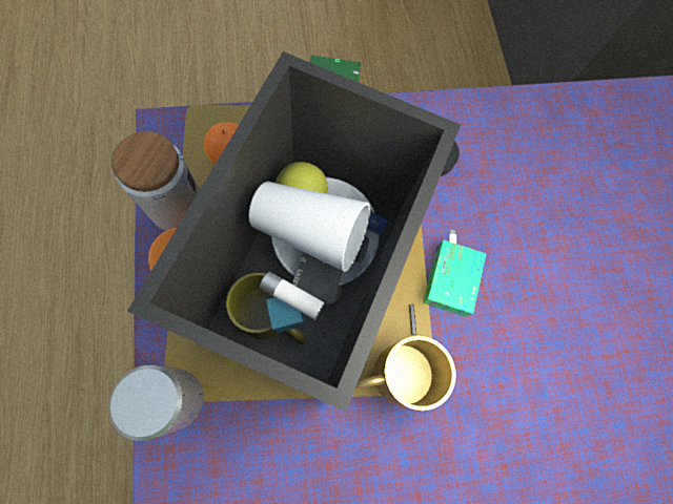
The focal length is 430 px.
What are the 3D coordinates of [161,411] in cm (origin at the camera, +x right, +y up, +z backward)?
(-17.9, -16.3, -44.2)

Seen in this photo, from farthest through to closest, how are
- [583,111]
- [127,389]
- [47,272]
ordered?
[47,272] → [583,111] → [127,389]

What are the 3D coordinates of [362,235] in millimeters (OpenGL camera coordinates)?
(29, 18, -487)

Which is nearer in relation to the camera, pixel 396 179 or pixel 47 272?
pixel 396 179

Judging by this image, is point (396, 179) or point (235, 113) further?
point (235, 113)

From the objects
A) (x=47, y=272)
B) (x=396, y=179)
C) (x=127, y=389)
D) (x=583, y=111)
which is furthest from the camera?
(x=47, y=272)

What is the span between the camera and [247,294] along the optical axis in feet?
1.929

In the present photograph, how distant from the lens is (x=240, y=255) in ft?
1.890

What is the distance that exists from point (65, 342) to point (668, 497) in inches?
54.80

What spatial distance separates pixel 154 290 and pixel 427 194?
0.860 ft

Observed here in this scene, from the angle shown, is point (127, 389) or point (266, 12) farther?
point (266, 12)

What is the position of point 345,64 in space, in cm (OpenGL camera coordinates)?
(1.2, 26.0, -60.0)

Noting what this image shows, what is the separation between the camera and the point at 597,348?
1.997ft

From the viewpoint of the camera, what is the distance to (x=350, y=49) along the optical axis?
1633mm

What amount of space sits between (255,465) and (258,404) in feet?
0.232

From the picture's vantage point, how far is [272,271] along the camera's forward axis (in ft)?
1.982

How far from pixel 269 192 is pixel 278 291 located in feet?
0.345

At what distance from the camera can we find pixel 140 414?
44.0cm

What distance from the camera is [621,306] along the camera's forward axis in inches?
24.80

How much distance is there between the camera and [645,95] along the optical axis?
74.9cm

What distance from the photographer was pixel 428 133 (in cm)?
45.5

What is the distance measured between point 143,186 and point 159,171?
0.024 m

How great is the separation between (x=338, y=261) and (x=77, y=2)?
178.4cm
